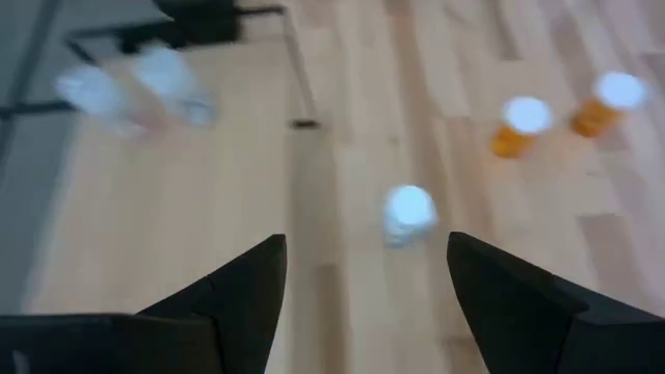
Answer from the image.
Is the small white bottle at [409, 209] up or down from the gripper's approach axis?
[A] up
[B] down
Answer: B
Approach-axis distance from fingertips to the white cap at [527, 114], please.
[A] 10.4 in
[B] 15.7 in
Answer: A
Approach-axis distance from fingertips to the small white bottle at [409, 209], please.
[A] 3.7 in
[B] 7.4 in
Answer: B
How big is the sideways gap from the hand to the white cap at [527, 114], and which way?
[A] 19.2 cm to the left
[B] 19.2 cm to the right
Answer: B
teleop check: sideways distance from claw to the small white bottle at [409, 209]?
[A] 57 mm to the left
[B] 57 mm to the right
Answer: B
